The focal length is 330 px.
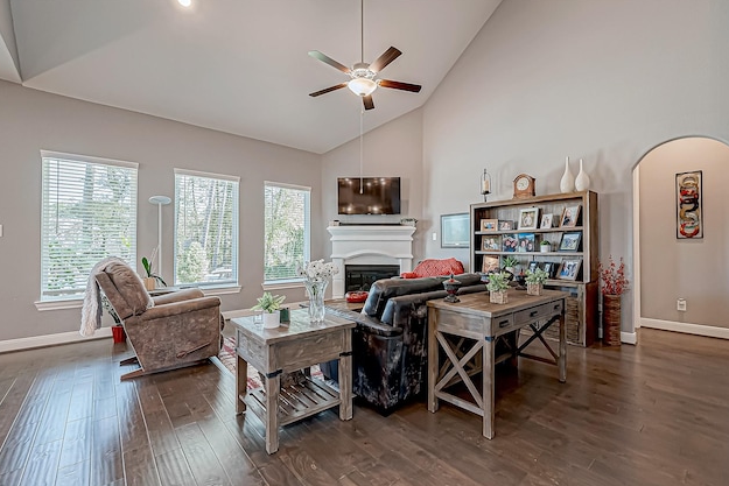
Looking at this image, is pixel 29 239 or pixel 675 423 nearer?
pixel 675 423

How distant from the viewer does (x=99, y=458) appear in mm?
1905

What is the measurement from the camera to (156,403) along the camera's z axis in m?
2.57

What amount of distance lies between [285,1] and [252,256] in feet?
12.3

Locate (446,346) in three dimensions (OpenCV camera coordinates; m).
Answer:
(0.59, 0.75, 2.38)

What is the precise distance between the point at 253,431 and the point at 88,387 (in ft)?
5.89

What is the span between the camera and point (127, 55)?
12.0 feet

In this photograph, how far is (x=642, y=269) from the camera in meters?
4.86

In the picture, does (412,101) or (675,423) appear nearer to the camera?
(675,423)

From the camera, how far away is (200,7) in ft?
11.0

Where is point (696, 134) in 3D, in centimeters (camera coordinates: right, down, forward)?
(356, -116, 351)

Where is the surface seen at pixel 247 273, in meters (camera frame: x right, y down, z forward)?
(-2.01, 0.52, 5.61)

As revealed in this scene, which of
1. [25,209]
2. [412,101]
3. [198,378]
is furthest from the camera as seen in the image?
[412,101]

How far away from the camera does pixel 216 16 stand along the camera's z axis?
3.51 metres

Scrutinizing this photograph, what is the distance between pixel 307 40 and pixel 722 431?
5253mm

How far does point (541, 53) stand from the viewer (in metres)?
4.67

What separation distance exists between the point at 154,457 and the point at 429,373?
1824mm

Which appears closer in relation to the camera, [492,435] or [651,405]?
[492,435]

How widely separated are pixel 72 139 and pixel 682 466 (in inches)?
251

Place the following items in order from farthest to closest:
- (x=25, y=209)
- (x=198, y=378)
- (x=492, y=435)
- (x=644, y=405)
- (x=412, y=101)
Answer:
(x=412, y=101)
(x=25, y=209)
(x=198, y=378)
(x=644, y=405)
(x=492, y=435)

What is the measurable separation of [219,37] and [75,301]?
366 cm

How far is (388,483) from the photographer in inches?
66.7

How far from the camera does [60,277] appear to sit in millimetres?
4004
